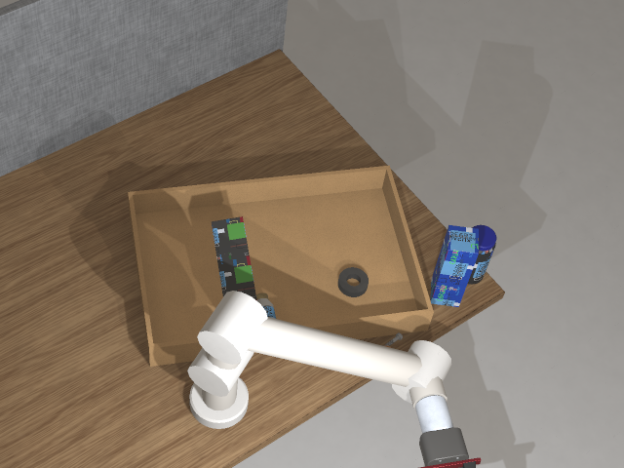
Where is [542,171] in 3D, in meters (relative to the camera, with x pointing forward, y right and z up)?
(3.581, 0.721, 0.197)

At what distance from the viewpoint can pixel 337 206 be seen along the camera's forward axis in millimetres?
2649

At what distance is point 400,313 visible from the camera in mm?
2410

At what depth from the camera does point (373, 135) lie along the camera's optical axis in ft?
11.822

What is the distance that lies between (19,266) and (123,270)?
224 millimetres

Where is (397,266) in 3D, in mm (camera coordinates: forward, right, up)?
(2566, 191, -73)

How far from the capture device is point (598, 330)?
128.25 inches

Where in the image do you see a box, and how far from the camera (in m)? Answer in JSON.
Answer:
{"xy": [233, 256], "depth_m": 2.394}

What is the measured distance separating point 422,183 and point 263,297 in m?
1.189

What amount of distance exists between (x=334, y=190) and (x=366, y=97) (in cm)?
109.3

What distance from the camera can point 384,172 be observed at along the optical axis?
2.642 m

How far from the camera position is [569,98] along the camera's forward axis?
3.771 metres

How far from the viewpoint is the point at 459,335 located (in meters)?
3.204

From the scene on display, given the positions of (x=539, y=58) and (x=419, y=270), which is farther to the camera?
(x=539, y=58)

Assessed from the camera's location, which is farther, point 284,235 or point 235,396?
point 284,235

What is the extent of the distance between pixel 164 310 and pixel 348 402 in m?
0.788

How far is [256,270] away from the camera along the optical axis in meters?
2.526

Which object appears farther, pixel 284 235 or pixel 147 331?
pixel 284 235
